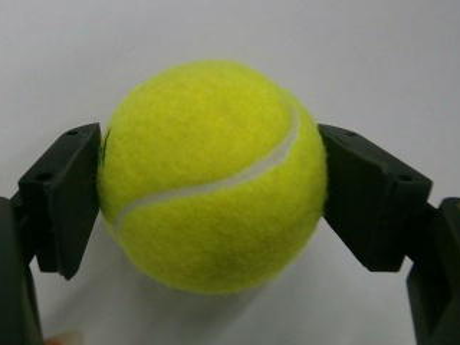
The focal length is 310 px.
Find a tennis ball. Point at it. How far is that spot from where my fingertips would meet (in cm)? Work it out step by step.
Where the fingertips would meet: at (200, 159), depth ≈ 10.8 cm
Tennis ball: at (213, 168), depth ≈ 5.9 cm
Forward = object depth − fingertip depth = 5.9 − 10.8 = -4.9 cm
Right of the fingertips ≈ 0.0 cm
Down from the fingertips ≈ 0.4 cm
Straight-line distance = √(forward² + right² + down²) = √((-4.9)² + 0.0² + 0.4²) = 4.9 cm
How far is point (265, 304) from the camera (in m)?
0.115
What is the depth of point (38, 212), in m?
0.072
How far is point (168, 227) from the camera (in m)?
0.063
